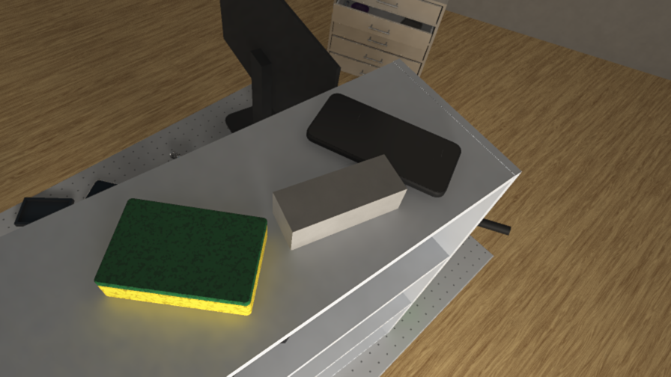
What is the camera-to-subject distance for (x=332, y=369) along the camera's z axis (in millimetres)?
901

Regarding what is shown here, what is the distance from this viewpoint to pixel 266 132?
448 mm

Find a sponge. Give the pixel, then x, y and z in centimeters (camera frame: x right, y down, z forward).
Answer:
(184, 256), at (-11.4, 5.2, 33.6)

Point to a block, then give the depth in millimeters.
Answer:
(337, 200), 375 millimeters

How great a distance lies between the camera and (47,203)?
1027mm

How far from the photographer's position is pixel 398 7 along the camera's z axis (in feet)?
7.426

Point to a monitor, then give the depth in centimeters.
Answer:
(275, 57), 95.2 centimeters

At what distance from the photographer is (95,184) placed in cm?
106.4

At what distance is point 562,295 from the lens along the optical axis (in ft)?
6.816

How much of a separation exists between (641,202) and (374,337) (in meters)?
2.214

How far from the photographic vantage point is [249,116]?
4.062ft

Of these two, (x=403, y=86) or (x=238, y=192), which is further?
(x=403, y=86)

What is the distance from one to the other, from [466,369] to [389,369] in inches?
12.84

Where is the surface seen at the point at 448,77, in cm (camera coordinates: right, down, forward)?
(71.9, -70.5, 281.6)

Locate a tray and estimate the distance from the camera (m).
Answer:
(40, 209), 1.017 m

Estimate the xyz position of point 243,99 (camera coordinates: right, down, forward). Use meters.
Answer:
(-0.267, -0.259, 1.284)

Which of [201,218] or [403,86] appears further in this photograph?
[403,86]

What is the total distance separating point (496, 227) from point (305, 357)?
64.0cm

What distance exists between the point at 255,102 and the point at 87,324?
0.835m

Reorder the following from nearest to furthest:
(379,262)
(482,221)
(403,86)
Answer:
(379,262)
(403,86)
(482,221)

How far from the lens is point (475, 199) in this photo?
43.6cm
